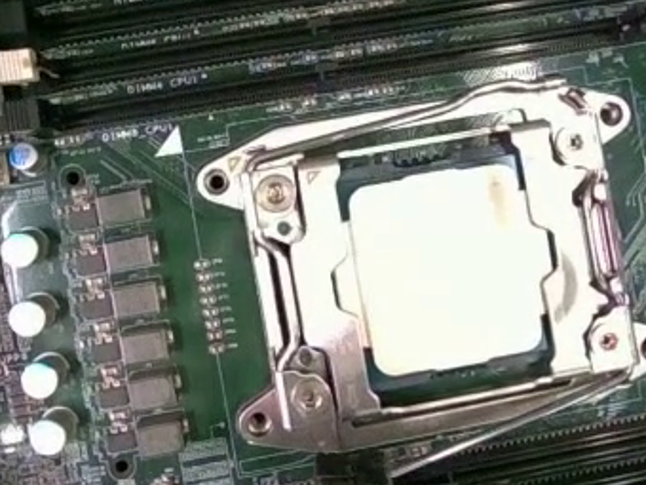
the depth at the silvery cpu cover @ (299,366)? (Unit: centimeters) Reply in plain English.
Around 17.1 cm.

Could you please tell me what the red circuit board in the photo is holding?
The circuit board is actually green, and it holds a processor in a metal-framed socket.

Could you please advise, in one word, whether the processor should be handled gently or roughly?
Gently

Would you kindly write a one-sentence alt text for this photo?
A processor sits in a metal-framed socket on a circuit board, with memory slots and small electronic components around it.

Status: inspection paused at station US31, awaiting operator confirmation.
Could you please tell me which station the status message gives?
Station US31

